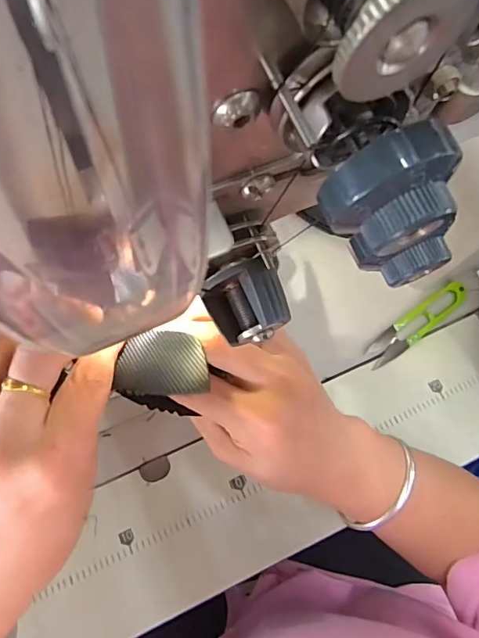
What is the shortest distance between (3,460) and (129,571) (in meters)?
0.246

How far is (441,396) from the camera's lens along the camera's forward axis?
1.452 ft

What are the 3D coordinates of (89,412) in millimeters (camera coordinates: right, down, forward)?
(-64, 40, 203)

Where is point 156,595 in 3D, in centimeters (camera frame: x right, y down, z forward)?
(-6.4, 21.5, 37.2)

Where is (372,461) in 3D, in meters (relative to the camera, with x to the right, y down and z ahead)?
(0.076, 0.082, 0.278)

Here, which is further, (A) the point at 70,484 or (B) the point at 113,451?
(B) the point at 113,451

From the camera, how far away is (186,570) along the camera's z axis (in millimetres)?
380

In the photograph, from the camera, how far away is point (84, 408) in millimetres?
201

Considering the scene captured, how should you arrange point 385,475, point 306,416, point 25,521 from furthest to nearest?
point 385,475 > point 306,416 > point 25,521

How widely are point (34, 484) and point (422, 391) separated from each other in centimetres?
36.1

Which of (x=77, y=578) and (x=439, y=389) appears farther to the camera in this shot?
(x=439, y=389)

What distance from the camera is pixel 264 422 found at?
0.716 ft

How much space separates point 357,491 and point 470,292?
11.26 inches

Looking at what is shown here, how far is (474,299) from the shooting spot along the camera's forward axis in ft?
1.561

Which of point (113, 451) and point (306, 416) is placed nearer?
point (306, 416)

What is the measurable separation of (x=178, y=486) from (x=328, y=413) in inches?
7.81

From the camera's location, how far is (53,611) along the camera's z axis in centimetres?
35.7

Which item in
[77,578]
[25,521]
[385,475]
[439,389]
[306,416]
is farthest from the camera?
[439,389]

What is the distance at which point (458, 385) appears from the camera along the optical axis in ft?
1.462

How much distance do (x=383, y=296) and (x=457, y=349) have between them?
0.085 metres

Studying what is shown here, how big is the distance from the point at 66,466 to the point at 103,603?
0.240m

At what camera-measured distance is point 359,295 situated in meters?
0.465

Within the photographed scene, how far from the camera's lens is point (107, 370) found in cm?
21.6
